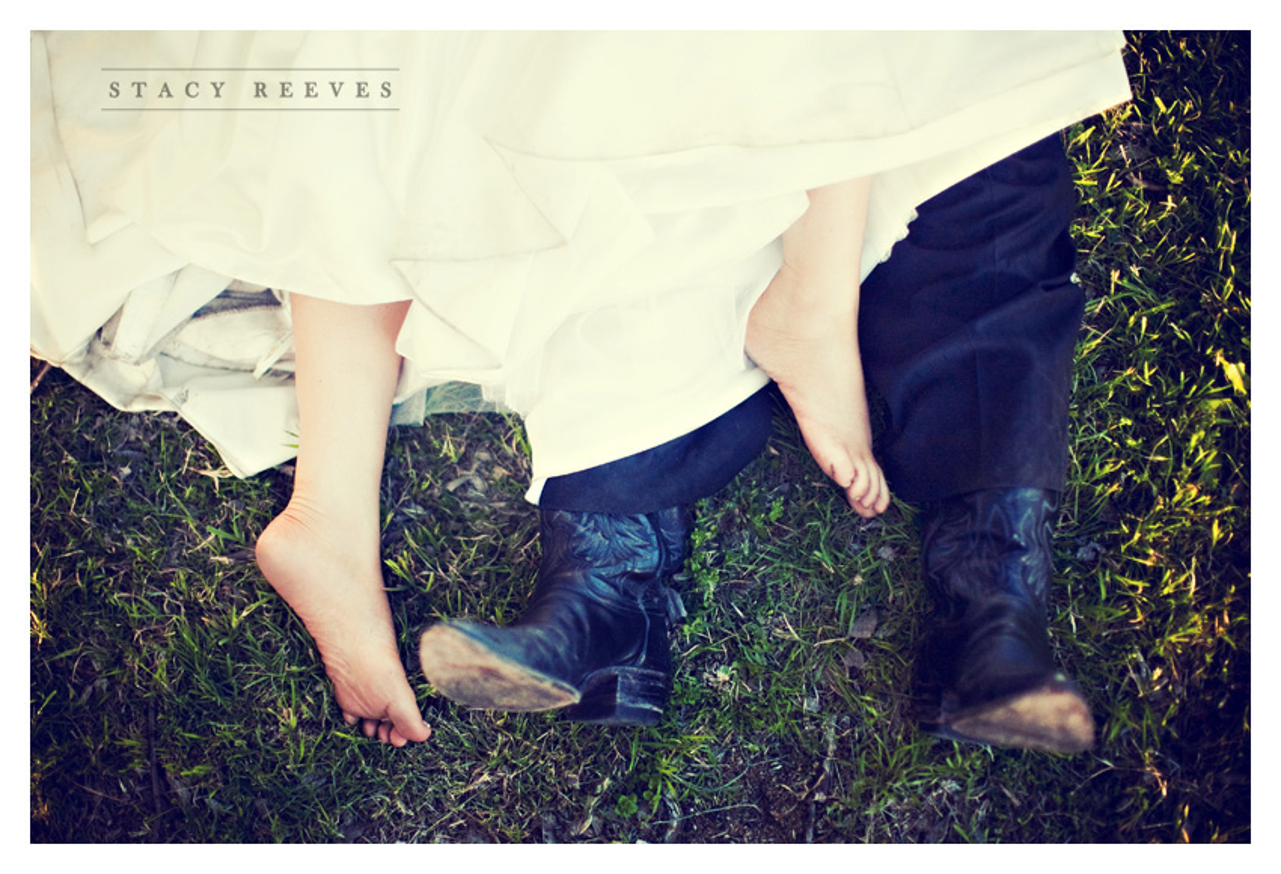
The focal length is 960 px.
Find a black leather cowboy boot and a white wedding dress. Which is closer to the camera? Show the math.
Black leather cowboy boot: pixel (576, 626), depth ≈ 89.2 cm
White wedding dress: pixel (484, 205), depth ≈ 76.1 cm
Compare the depths: 76.1 < 89.2
Answer: white wedding dress
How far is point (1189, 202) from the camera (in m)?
0.94
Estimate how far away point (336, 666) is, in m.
0.93
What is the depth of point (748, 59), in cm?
73.7
